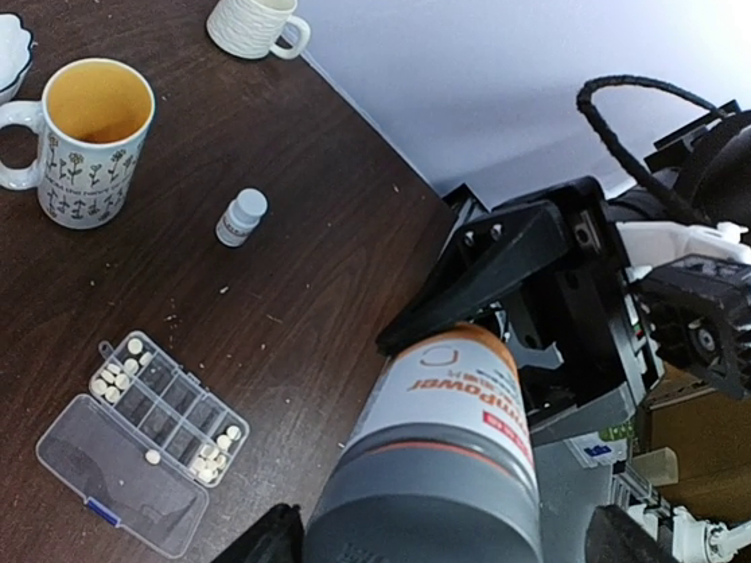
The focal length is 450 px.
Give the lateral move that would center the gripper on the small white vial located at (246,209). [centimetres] 17.8 to the left
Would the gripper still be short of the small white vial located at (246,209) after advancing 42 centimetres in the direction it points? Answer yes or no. no
